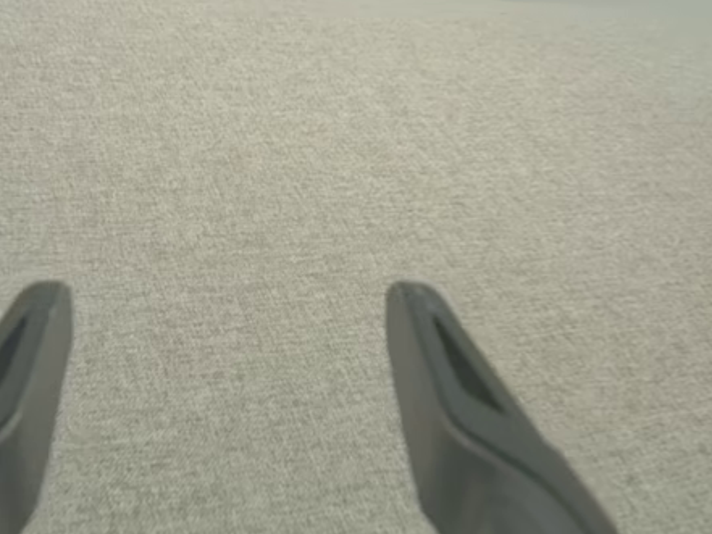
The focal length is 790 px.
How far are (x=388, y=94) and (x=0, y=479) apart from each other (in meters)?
0.288

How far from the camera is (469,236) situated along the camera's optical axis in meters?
0.274

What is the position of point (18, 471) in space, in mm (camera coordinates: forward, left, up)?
(75, 34, -21)

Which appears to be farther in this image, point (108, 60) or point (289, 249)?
point (108, 60)

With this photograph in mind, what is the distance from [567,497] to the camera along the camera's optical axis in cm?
7.7

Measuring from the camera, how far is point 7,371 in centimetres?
8.3

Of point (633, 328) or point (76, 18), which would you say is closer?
point (633, 328)

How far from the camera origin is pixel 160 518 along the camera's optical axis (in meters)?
0.166

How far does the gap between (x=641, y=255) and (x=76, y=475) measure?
0.688ft

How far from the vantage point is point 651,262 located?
293mm

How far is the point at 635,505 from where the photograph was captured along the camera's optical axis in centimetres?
21.1

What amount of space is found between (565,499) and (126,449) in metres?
0.123

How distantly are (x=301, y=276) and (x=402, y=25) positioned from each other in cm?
23.7

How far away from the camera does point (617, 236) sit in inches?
11.80

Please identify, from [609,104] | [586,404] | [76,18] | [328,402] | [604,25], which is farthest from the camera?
[604,25]

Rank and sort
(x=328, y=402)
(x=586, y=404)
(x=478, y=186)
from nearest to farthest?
(x=328, y=402) < (x=586, y=404) < (x=478, y=186)

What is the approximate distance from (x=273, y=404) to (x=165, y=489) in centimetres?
3.7

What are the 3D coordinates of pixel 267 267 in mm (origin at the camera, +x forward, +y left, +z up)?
(232, 26, 0)

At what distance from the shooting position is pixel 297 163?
0.278 meters

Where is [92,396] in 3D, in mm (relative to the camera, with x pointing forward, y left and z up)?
(182, 63, -31)

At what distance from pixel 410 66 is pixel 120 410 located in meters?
0.242

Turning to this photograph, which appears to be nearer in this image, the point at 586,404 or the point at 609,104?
the point at 586,404

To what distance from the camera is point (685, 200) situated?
0.333 m
